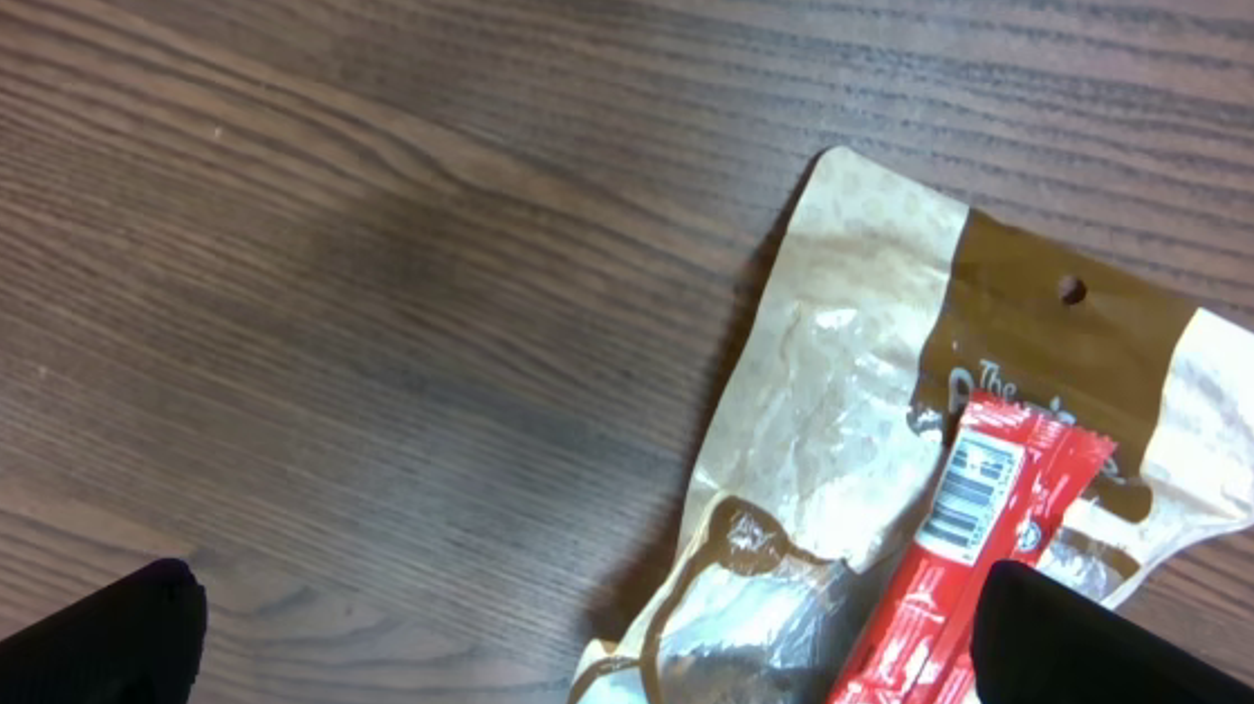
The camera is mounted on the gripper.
So how long's the barcode? Tell me briefly.

Estimated 0.033 meters.

Guess how far the red stick pack is from the lens. Tell me briefly.

Somewhere near 0.176 meters.

Next, the distance between the tan snack pouch near 925,306 and the barcode near 981,469. Tell me briefly.

About 0.045 meters apart.

